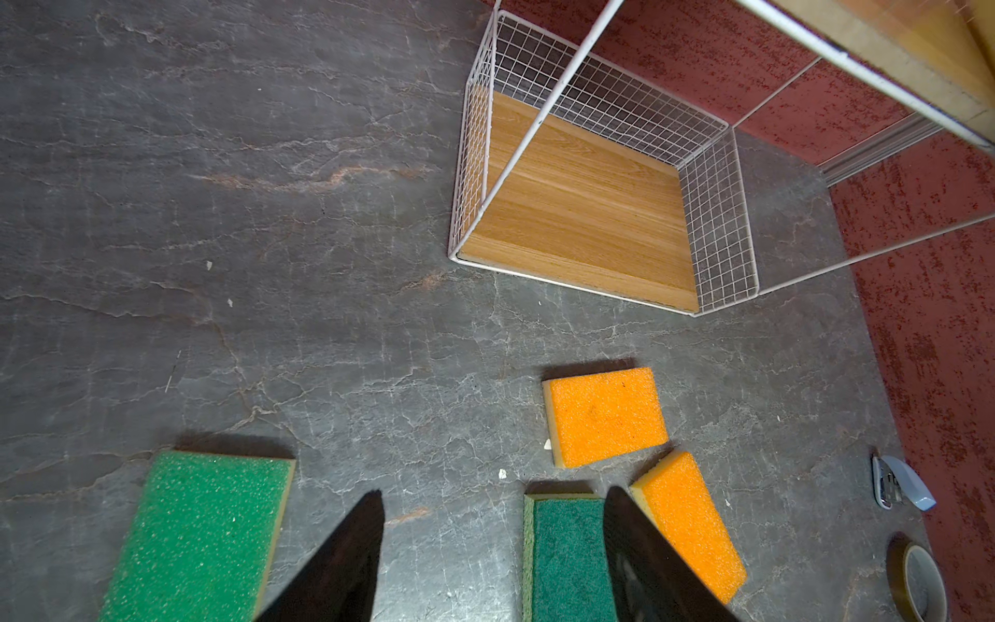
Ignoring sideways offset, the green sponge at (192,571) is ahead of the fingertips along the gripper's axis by 50 mm.
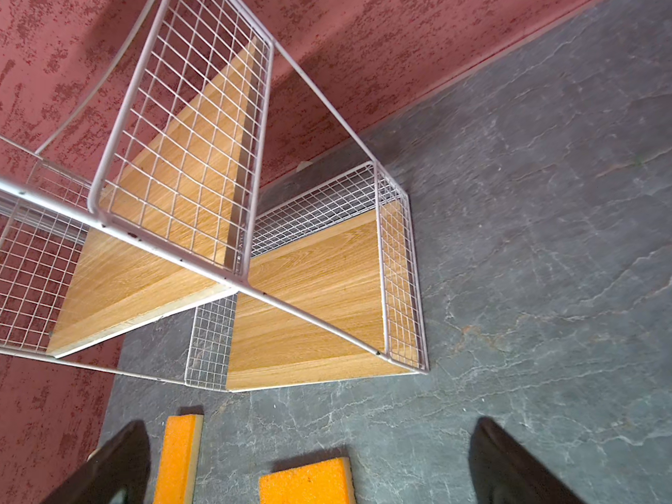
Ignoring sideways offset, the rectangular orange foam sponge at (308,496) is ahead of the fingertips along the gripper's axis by 147 mm.
